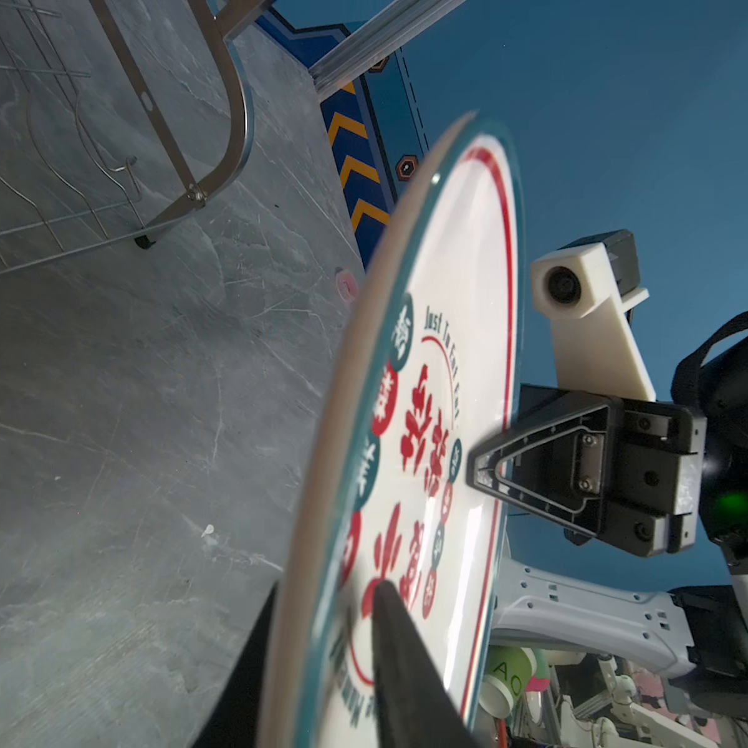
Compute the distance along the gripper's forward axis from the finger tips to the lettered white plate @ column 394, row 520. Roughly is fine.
The approach-axis offset between the TCP and the lettered white plate is 2 cm.
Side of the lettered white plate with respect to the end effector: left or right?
Relative to the gripper, the lettered white plate is on the right.
